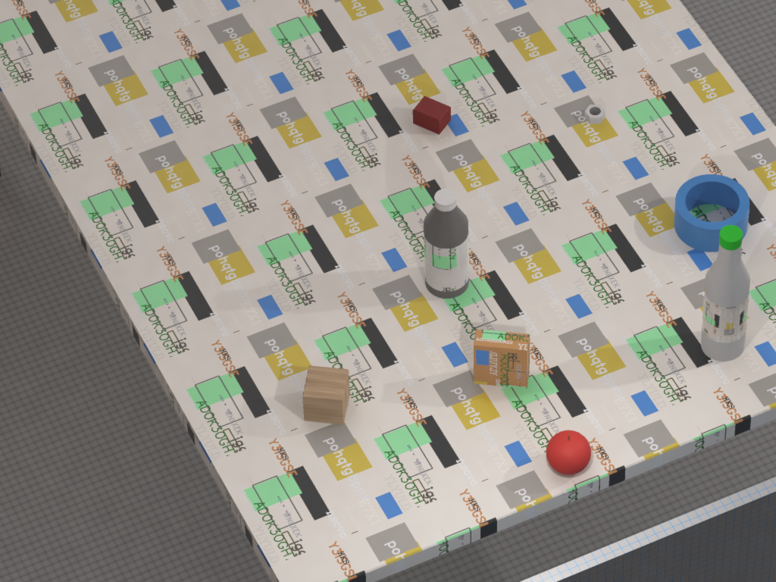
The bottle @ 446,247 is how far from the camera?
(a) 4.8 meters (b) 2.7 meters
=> (a)
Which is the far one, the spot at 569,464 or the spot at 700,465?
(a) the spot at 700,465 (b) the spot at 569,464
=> (a)
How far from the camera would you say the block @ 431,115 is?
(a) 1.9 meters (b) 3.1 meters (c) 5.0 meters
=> (c)
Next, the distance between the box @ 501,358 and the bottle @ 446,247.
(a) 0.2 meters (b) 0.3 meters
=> (a)
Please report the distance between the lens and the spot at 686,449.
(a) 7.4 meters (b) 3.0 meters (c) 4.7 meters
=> (c)
